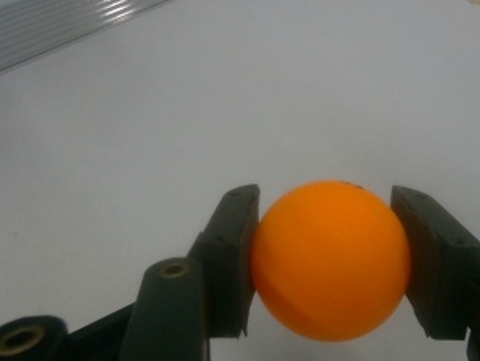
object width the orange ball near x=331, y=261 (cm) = 3.6
